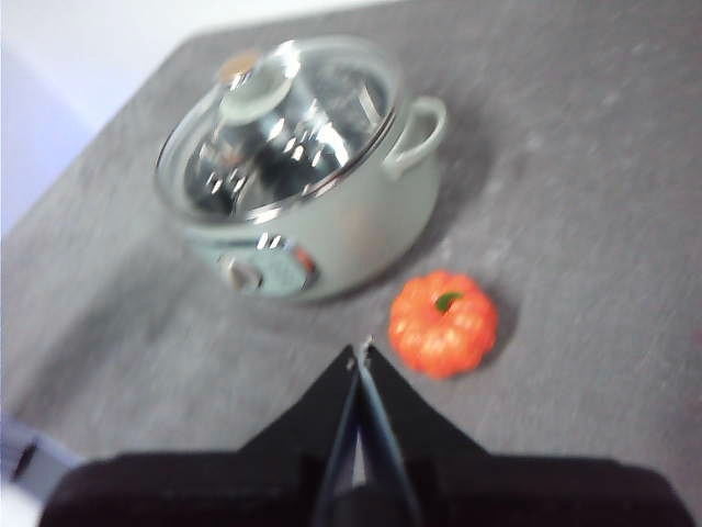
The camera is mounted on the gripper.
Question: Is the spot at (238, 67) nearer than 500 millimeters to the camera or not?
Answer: Yep.

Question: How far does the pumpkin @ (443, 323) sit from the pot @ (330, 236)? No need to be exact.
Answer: 110 millimeters.

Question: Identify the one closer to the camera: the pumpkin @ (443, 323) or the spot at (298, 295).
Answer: The pumpkin @ (443, 323).

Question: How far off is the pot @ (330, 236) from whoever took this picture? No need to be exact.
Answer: 388 millimeters.

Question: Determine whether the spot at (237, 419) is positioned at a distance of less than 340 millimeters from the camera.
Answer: Nope.

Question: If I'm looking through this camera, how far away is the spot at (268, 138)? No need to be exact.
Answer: 541 millimeters.

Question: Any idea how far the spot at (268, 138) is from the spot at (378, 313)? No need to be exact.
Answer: 236 millimeters.

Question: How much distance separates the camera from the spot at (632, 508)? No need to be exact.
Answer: 53 millimeters.

